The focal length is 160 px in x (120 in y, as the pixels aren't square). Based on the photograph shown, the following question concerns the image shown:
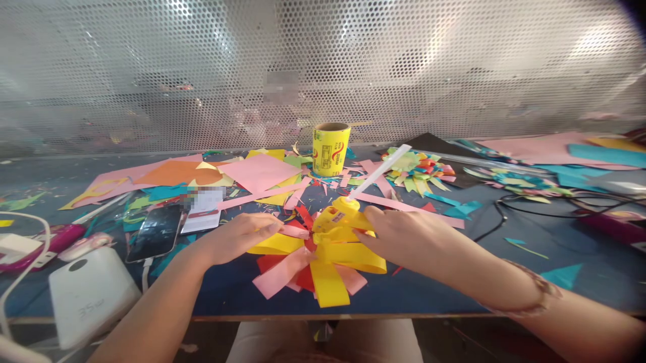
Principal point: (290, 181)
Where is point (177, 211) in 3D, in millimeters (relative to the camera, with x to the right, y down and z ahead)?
(-257, 91, 360)

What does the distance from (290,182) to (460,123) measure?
0.733 m

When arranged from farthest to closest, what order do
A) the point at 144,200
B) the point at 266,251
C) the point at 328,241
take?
the point at 144,200
the point at 328,241
the point at 266,251

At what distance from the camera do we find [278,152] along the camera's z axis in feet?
1.909

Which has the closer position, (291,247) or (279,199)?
(291,247)

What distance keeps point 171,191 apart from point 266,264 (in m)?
0.370

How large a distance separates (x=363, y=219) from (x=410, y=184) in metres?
0.297

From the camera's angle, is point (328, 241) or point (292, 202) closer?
point (328, 241)

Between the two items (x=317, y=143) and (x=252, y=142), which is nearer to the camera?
(x=317, y=143)

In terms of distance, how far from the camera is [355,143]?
0.629m

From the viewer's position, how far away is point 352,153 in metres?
0.561

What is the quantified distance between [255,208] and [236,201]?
0.051m

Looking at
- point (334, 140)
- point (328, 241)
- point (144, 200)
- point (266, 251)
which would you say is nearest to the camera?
point (266, 251)

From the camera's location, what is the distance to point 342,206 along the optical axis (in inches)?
7.79

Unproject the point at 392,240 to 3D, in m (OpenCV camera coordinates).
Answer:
(0.108, 0.084, 0.168)

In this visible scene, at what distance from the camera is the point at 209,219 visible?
0.333m

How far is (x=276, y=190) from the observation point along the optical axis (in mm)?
406

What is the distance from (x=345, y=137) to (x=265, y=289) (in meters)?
0.380

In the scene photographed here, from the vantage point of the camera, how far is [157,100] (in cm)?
58.7

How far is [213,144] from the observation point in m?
0.666

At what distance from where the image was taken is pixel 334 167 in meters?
0.421

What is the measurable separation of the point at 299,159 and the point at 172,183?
15.40 inches

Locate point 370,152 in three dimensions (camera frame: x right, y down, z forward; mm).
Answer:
(287, -139, 566)
